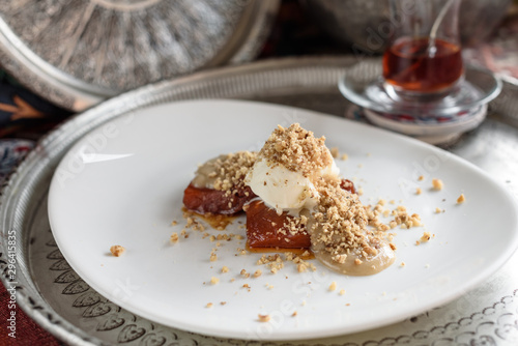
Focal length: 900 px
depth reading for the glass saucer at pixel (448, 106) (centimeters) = 59
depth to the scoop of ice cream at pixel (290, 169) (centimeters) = 49
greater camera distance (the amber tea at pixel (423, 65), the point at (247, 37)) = point at (247, 37)
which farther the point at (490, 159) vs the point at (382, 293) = point at (490, 159)
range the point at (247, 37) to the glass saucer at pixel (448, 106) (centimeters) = 18
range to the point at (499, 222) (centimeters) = 47
